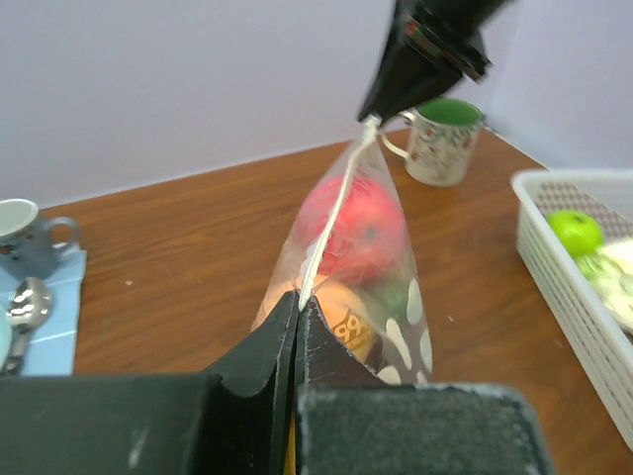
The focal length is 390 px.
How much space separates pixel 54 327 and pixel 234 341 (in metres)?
0.205

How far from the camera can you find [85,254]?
0.511 m

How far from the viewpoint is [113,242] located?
53.1cm

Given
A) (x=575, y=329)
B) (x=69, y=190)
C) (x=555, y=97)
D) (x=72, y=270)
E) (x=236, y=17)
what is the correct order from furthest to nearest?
(x=555, y=97)
(x=69, y=190)
(x=236, y=17)
(x=72, y=270)
(x=575, y=329)

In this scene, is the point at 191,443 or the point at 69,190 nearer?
the point at 191,443

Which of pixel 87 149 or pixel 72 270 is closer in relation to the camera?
pixel 72 270

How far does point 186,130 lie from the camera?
602mm

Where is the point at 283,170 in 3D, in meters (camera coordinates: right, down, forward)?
(-0.068, -0.120, 0.665)

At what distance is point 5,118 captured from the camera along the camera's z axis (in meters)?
0.493

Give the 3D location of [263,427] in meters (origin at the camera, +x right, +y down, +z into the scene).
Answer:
(-0.008, 0.025, 0.050)

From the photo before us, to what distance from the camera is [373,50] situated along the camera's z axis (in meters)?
0.647

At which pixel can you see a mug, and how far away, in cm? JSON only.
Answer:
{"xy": [440, 143], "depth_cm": 59.0}

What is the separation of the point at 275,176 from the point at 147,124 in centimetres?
20.9

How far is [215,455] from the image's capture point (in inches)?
1.55

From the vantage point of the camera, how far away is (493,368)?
0.408m

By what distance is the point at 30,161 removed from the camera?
53.8 cm

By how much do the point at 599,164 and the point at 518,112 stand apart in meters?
0.199

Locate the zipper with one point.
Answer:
[335,212]

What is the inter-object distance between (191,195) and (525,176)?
482 millimetres
